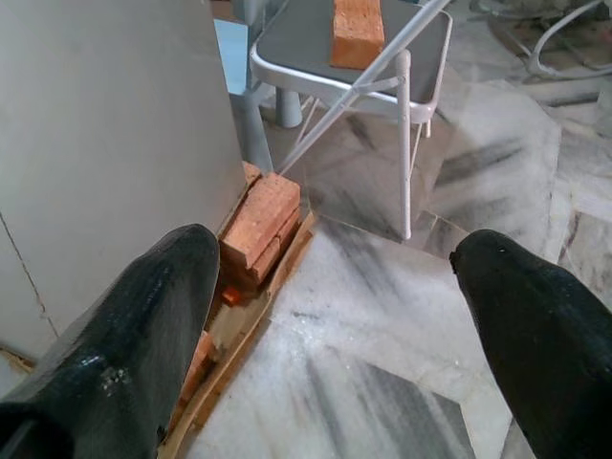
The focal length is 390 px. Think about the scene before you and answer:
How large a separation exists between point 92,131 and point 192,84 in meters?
0.175

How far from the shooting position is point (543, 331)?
0.225 feet

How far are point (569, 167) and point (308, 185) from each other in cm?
78.1

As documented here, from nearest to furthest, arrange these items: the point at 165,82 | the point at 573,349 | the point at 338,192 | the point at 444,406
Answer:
the point at 573,349 < the point at 165,82 < the point at 444,406 < the point at 338,192

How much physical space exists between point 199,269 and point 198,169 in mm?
548

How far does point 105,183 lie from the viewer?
435 millimetres

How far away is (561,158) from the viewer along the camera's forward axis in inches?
46.03

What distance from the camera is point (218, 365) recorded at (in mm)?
777

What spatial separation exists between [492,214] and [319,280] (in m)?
0.511

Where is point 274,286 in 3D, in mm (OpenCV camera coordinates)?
(-71, 139, 872)

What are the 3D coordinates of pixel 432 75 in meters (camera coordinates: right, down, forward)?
(0.246, -0.291, 0.752)

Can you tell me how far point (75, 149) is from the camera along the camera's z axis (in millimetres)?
382

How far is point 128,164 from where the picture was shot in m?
0.459

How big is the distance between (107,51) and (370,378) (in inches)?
28.91

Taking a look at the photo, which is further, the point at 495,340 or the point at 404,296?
the point at 404,296

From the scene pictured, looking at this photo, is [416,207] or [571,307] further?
[416,207]

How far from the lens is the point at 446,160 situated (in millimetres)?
1157

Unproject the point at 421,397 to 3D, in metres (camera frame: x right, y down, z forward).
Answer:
(0.236, 0.355, 0.791)

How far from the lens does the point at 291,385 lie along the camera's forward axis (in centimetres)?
80.3

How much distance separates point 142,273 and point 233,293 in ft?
2.750

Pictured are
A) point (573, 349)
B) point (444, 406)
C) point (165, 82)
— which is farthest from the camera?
point (444, 406)

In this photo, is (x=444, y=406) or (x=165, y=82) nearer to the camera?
(x=165, y=82)

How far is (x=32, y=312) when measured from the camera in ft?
1.322
